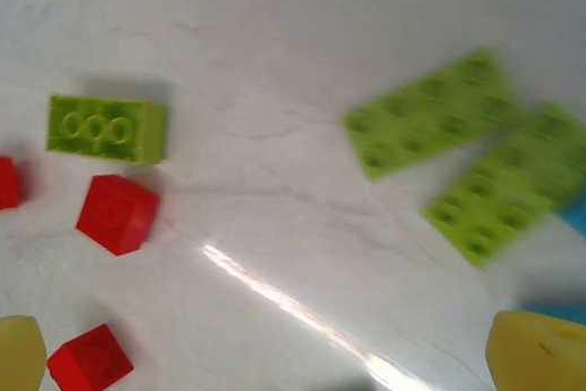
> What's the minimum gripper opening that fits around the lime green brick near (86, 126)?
29 millimeters
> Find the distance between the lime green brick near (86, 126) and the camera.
234 millimeters
